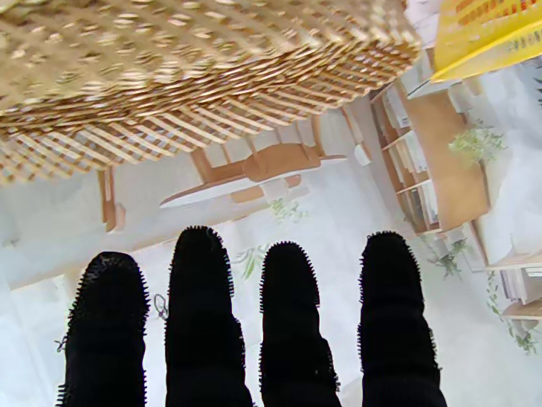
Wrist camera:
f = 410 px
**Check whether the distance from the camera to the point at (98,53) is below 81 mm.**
Nope

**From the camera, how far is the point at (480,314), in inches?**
Depth: 38.5 in.

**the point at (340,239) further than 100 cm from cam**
Nope

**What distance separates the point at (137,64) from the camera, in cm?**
Depth: 16.4 cm.

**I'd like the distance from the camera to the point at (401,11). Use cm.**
About 23.1 cm.

